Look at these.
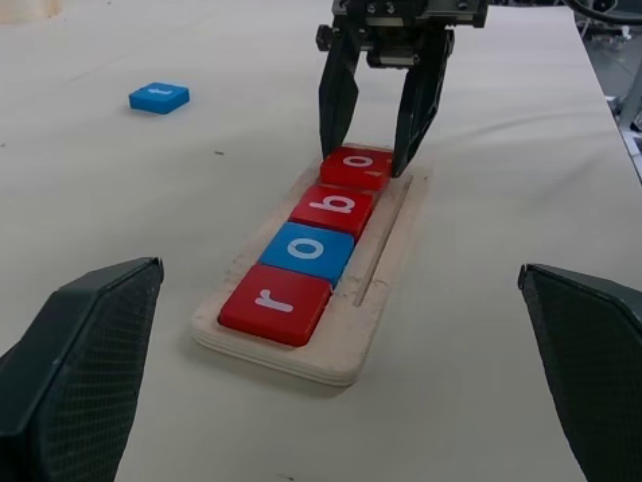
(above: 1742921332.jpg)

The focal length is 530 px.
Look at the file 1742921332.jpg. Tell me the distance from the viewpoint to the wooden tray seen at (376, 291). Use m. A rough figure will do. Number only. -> 0.19
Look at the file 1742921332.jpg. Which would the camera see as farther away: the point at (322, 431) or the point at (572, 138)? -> point at (572, 138)
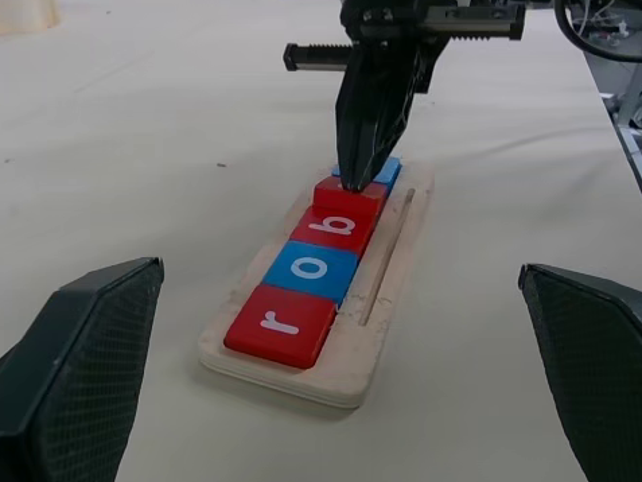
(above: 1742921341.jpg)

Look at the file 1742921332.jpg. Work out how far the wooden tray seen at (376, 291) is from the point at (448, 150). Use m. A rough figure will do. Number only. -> 0.14
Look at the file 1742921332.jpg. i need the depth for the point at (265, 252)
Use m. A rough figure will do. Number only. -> 0.20
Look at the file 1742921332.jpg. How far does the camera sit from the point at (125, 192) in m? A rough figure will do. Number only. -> 0.26
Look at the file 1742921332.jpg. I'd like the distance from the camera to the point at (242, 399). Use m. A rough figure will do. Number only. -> 0.16
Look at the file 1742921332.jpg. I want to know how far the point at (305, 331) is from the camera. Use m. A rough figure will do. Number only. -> 0.17
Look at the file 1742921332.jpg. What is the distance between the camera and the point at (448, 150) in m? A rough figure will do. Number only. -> 0.30
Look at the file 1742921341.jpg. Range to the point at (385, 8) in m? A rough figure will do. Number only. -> 0.24
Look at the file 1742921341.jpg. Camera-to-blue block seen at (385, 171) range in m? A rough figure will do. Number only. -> 0.27
